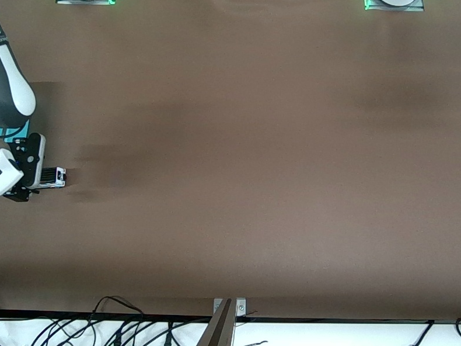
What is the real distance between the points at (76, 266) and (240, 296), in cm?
42.8
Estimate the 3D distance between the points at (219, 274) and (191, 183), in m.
0.250
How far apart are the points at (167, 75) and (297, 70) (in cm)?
40.0
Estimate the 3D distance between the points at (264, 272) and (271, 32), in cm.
71.8
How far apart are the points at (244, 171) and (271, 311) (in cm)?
36.4
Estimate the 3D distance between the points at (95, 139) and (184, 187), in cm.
29.9
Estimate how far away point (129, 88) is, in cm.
115.1
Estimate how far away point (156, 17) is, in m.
1.227
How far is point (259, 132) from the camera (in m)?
1.106
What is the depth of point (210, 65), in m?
1.178
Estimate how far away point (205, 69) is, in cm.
117.2
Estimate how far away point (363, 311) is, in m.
0.957
